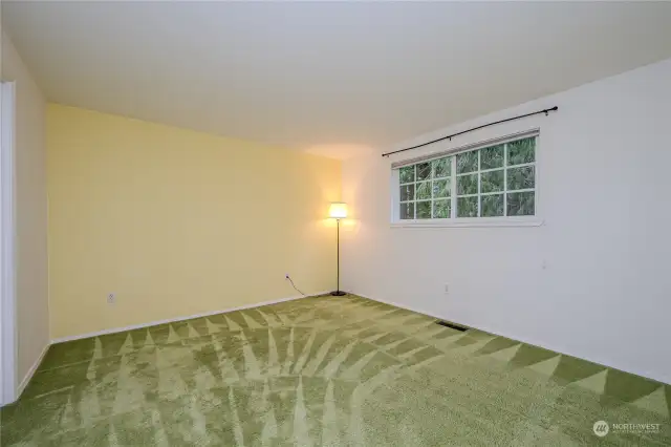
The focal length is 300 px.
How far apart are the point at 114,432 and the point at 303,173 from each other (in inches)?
147

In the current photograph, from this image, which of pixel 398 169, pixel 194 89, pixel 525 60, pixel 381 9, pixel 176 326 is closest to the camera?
pixel 381 9

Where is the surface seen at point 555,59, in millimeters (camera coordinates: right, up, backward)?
(1597, 1193, -2154)

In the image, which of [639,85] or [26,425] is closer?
[26,425]

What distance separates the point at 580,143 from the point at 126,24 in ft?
11.5

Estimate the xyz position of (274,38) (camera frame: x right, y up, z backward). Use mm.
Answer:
(-394, 1188, -1901)

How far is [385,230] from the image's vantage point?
4.38 metres

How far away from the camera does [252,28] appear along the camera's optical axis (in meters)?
1.81

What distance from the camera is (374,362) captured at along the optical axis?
2475 millimetres

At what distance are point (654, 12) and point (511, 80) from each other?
2.84 ft

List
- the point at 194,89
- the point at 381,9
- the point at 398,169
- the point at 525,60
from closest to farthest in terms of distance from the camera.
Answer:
the point at 381,9 → the point at 525,60 → the point at 194,89 → the point at 398,169

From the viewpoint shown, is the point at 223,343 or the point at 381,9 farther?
the point at 223,343

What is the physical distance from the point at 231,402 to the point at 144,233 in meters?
2.38

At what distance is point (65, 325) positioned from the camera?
116 inches

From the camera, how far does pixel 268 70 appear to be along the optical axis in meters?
2.29

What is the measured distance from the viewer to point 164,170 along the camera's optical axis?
3527 millimetres

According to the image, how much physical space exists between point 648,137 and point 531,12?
1.47 m

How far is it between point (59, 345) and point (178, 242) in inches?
56.0

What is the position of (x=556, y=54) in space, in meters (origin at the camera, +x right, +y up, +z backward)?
(1.56, 1.19, -2.09)

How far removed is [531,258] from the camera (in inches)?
113

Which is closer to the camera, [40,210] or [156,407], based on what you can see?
[156,407]

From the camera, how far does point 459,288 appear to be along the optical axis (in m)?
3.46

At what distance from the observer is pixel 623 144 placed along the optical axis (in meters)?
2.34
